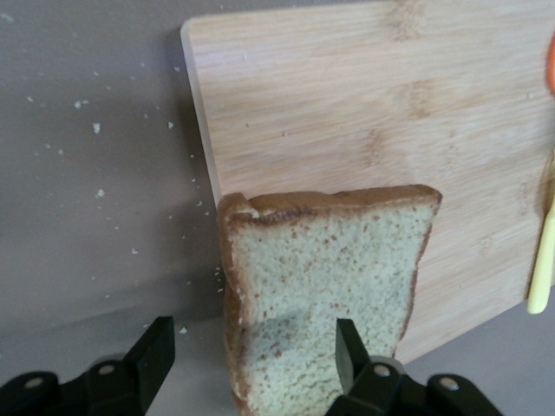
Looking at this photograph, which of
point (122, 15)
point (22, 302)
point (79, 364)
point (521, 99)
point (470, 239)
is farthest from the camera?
point (470, 239)

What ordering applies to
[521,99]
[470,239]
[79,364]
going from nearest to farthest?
[79,364] < [521,99] < [470,239]

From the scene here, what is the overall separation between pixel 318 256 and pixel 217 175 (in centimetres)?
5.9

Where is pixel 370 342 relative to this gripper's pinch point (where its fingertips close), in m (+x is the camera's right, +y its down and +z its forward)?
(0.064, 0.018, 0.031)

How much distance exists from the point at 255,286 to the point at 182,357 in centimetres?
7.4

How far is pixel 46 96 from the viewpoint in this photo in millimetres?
120

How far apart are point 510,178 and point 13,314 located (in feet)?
0.939

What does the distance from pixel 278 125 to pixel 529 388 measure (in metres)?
0.461

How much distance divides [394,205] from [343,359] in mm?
75

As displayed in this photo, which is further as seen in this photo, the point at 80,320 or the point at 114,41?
the point at 80,320

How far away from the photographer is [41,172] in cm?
12.8

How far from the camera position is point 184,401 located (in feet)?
0.643

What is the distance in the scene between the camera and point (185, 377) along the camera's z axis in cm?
19.0

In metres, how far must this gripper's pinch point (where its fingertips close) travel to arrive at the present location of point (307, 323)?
0.026

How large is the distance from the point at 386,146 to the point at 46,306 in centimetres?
17.5

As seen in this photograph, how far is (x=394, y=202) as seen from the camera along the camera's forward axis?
162 mm

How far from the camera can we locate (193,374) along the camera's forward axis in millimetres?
192

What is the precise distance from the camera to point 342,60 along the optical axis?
0.475 ft

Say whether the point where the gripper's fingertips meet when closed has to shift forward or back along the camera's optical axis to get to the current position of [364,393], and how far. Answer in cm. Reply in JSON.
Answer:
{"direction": "back", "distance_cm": 6.7}

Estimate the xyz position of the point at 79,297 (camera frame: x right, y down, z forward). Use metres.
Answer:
(-0.090, 0.040, 0.150)

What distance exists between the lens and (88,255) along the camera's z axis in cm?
14.5

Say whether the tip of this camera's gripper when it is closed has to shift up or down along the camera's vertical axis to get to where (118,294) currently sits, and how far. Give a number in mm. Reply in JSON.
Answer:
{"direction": "up", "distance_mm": 20}

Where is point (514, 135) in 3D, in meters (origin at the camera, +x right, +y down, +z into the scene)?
(0.146, -0.046, 0.207)

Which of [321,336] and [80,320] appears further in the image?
[321,336]

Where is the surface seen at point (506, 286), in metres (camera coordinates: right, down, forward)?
(0.184, 0.063, 0.270)

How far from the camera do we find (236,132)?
137 mm

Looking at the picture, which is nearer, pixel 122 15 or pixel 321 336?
pixel 122 15
